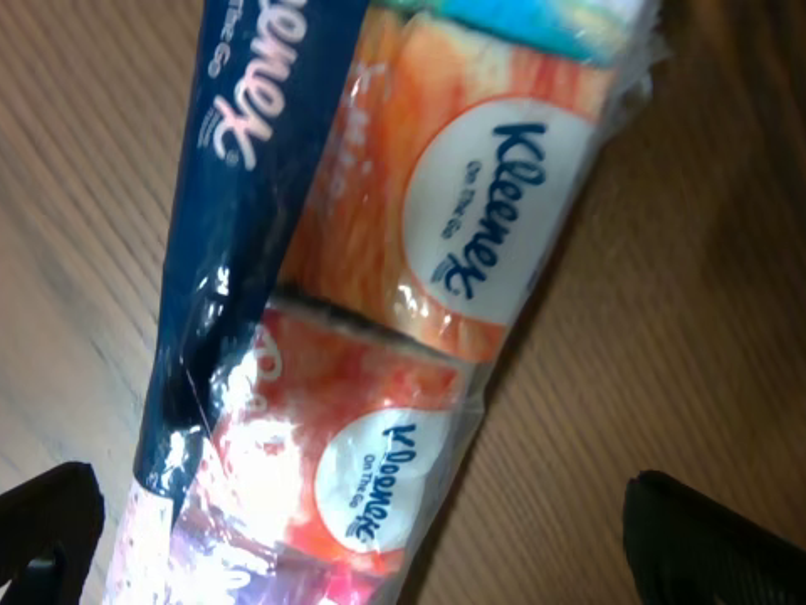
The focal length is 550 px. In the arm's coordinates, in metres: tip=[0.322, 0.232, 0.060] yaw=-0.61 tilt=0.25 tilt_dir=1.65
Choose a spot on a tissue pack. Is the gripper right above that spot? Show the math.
Tissue pack: at (375, 288)
Spot straight below the gripper: (371, 446)
Gap right in the image ≈ 0.000 m
Gap up in the image ≈ 0.034 m
Image right, in the arm's axes = (cos(yaw), sin(yaw)) = (cos(-0.61), sin(-0.61)) = (0.820, -0.573)
Image up, in the arm's axes = (-sin(yaw), cos(yaw)) = (0.573, 0.820)
Move = gap right × image right + gap up × image up = 0.000 × (0.820, -0.573) + 0.034 × (0.573, 0.820) = (0.019, 0.028) m
Goal = tip + move = (0.322, 0.232) + (0.019, 0.028) = (0.341, 0.260) m
Distance to move = √(0.019² + 0.028²) = 0.034 m
Lined up (within 0.02 m)? 0.034 ≥ 0.02, so no
